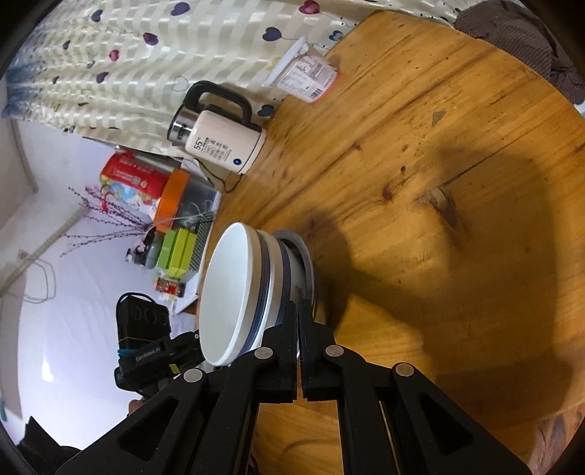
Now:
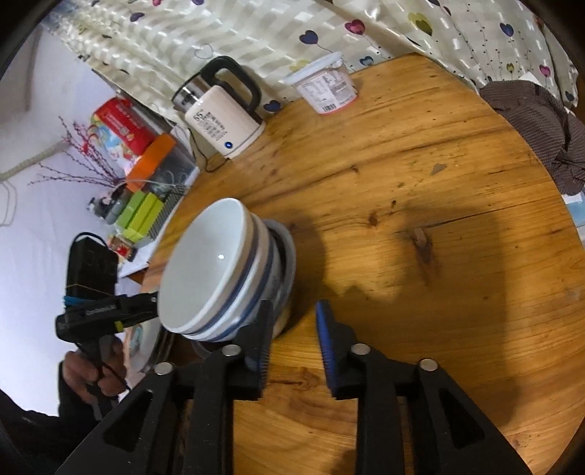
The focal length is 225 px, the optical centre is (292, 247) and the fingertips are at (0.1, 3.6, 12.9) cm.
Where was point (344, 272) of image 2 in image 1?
[371, 257]
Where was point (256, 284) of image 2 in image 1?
[278, 299]
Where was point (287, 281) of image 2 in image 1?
[309, 286]
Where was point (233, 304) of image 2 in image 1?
[261, 323]
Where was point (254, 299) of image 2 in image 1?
[281, 311]
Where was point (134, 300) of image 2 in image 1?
[178, 340]
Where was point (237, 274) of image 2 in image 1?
[255, 296]
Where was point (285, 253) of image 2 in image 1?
[302, 259]
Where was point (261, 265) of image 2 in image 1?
[278, 279]
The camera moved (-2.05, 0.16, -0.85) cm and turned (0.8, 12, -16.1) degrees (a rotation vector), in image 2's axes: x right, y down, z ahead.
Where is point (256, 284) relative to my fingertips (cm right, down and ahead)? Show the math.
Match in image 1: (278, 299)
Lens distortion: small
With the camera's turn undone = (278, 299) rotated by (-0.8, -12, 16.1) degrees = (215, 292)
Shift in x = 215 - 256 = -41 px
Pixels from centre = 215 - 292 = -77 px
Depth = (focal length · move right - pixels from centre · move ahead) / shift = (225 · (-2.05) - (-77) · (-0.85)) / (-41) = (-461.25 - 65.45) / (-41) = -526.7 / (-41) = 12.8 cm
Right of the camera = (x - centre x) · depth / focal length = (256 - 292) · 12.8 / 225 = -2.0 cm
Down from the camera = (y - centre y) · depth / focal length = (284 - 247) · 12.8 / 225 = 2.1 cm
Offset = (right, down, depth) - fingertips = (-2.0, 2.1, 12.8) - (0.1, 3.6, 12.9) = (-2.1, -1.5, -0.1) cm
Between the fingers? maybe
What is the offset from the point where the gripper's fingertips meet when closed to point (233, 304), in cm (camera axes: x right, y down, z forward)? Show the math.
Match in image 1: (261, 323)
Lens distortion: small
With the camera's turn undone = (261, 323) rotated by (-0.8, -12, 16.1) degrees = (189, 312)
Shift in x = 189 - 233 = -44 px
Pixels from centre = 189 - 292 = -103 px
Depth = (focal length · move right - pixels from centre · move ahead) / shift = (225 · (-2.05) - (-103) · (-0.85)) / (-44) = (-461.25 - 87.55) / (-44) = -548.8 / (-44) = 12.5 cm
Right of the camera ≈ -3.4 cm
Down from the camera ≈ 3.3 cm
Offset = (right, down, depth) - fingertips = (-3.4, 3.3, 12.5) - (0.1, 3.6, 12.9) = (-3.5, -0.3, -0.4) cm
Between the fingers? maybe
